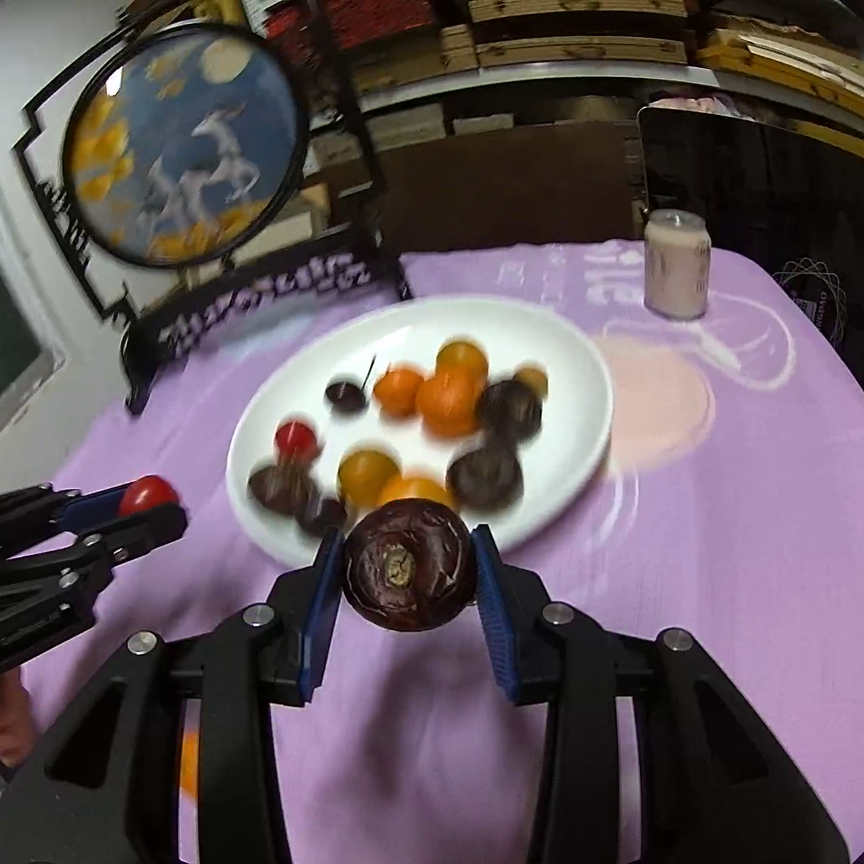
Would you mind estimating how wide the dark brown fruit near (410, 568) is in cm? Number only. Answer: 3.5
Report the point-to-point distance between the plate near (517, 334) and the orange near (395, 391). Answer in cm. Number only. Answer: 10.9
How far from the camera would you say the orange near (395, 391) is in cm? Number only. Answer: 26.7
